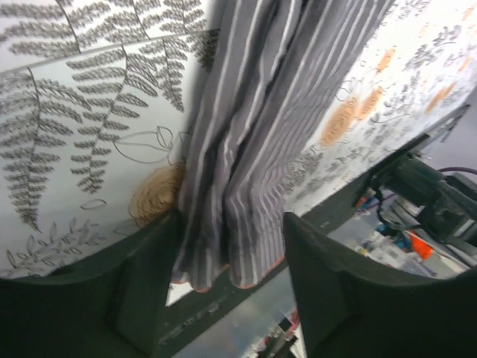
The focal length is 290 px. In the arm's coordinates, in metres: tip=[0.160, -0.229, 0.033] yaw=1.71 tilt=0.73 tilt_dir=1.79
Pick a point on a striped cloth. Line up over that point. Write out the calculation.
Striped cloth: pixel (287, 52)
Spot straight below the gripper: (230, 217)
Offset right in the picture ≈ 0.033 m
Offset up in the picture ≈ 0.073 m
Picture right, in the arm's axes = (cos(yaw), sin(yaw)) = (cos(1.71), sin(1.71)) = (-0.139, 0.990)
Picture up, in the arm's axes = (-sin(yaw), cos(yaw)) = (-0.990, -0.139)
Move = offset right * picture right + offset up * picture up = 0.033 * (-0.139, 0.990) + 0.073 * (-0.990, -0.139) = (-0.077, 0.023) m
New position = tip + move = (0.160, -0.229) + (-0.077, 0.023) = (0.083, -0.206) m
Length of the move = sqrt((-0.077)^2 + 0.023^2) = 0.080 m
Lined up to begin with (within 0.02 m)? 0.080 >= 0.02, so no
